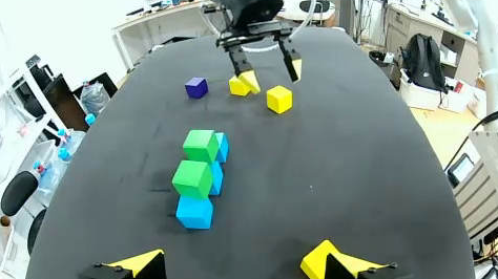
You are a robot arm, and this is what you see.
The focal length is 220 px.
<question>To wedge a folded napkin into the gap between the blue cube @ (x=195, y=211) and the yellow cube @ (x=279, y=98), which side of the yellow cube @ (x=279, y=98) should it go against, from the camera's view: right or left?</question>
<answer>left</answer>
<question>Which side of the purple cube @ (x=195, y=87) is the yellow cube @ (x=279, y=98) not on, right or left?</question>
<answer>left</answer>
